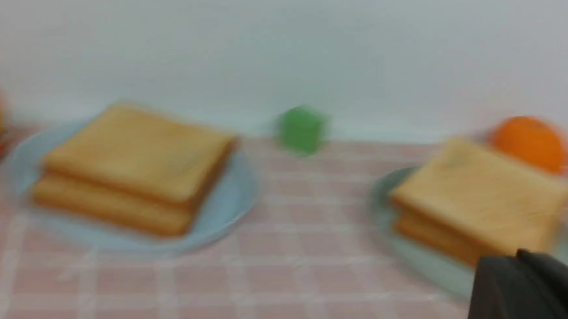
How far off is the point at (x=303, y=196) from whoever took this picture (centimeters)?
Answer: ~50.0 cm
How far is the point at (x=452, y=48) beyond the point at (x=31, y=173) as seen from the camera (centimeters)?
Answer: ~16.1 cm
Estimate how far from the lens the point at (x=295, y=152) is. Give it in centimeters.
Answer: ~56.3 cm
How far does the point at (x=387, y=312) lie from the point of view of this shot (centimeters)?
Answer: ~39.2 cm
